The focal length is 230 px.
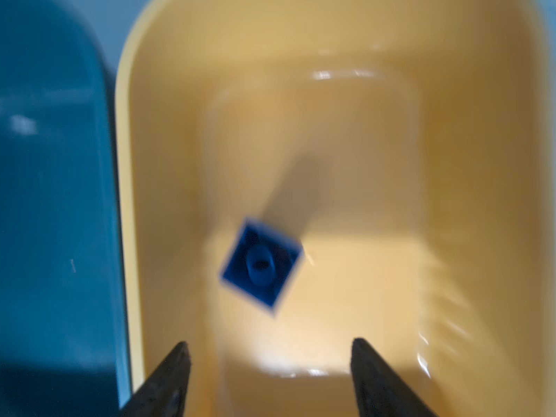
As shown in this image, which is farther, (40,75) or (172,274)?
(40,75)

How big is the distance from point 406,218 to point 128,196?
152mm

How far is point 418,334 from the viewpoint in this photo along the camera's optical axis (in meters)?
0.147

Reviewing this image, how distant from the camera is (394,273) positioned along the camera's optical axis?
0.497 feet

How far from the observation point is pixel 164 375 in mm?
71

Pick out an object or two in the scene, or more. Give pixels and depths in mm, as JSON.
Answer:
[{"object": "yellow tub", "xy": [398, 180], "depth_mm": 150}, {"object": "small blue brick", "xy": [261, 265], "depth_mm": 114}]

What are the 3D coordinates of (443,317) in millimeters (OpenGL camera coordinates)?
(90, -56, -130)

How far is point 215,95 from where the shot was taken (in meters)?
0.148

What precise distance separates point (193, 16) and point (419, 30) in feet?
0.341

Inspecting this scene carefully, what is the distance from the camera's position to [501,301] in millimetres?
99

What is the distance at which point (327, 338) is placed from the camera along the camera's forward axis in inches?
5.93

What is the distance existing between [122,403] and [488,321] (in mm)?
163

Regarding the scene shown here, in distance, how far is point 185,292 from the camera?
5.22 inches

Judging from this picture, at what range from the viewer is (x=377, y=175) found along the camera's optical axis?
0.151 meters

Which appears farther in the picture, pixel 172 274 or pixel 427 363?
pixel 427 363

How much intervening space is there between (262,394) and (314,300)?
6.8 cm

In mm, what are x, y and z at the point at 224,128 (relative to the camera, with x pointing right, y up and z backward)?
(-35, 48, -153)

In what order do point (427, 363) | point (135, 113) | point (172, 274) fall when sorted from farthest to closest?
1. point (427, 363)
2. point (172, 274)
3. point (135, 113)
